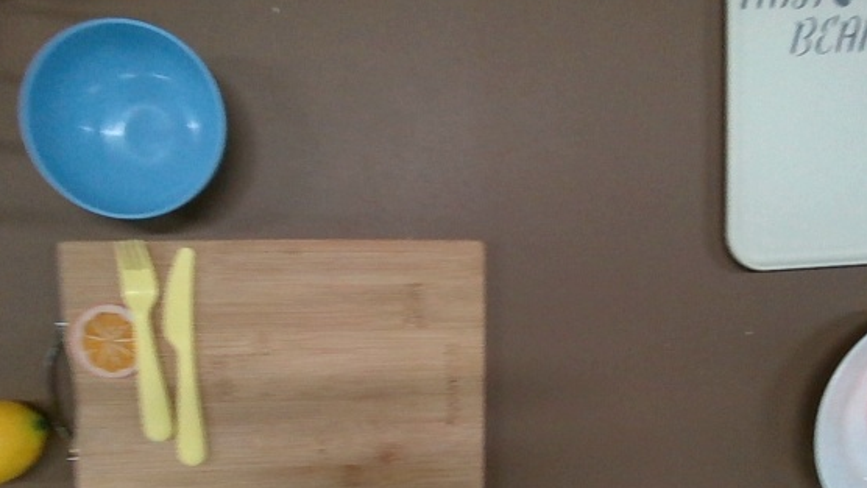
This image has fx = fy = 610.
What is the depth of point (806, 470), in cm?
55.4
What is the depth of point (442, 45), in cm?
48.0
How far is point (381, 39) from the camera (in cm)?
47.5
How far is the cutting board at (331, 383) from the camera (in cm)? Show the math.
Physical span ~ 32.7 cm
Opposite edges: (74, 389), (482, 381)
Apparent span = sqrt((482 - 74)**2 + (389 - 381)**2) = 408 px
Depth = focal length * physical span / apparent span = 610 * 32.7 / 408 = 48.9 cm
